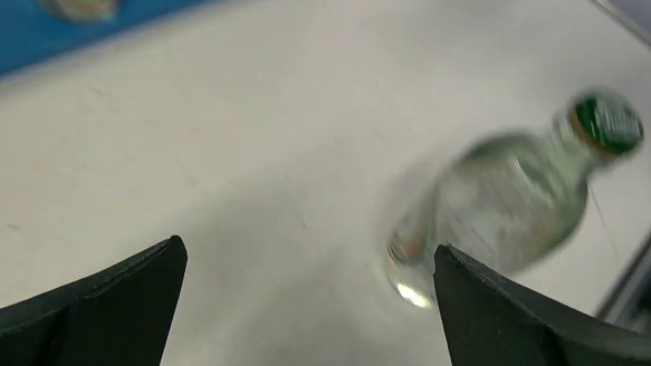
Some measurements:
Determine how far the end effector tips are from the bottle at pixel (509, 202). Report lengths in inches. About 3.8 in from the bottle at pixel (509, 202).
